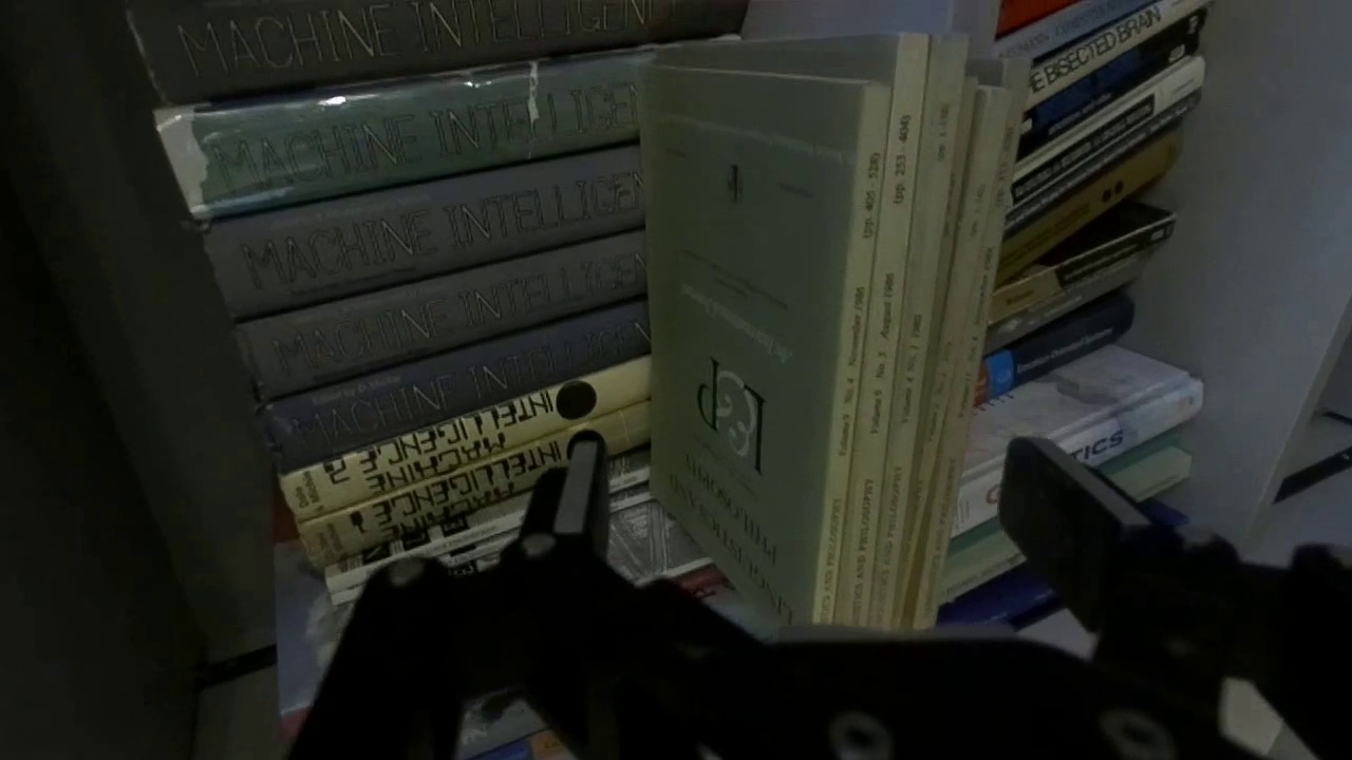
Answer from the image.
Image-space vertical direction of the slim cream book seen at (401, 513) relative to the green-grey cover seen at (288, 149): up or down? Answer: down
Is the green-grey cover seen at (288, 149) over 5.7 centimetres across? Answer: no
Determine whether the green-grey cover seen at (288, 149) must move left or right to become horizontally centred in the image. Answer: right
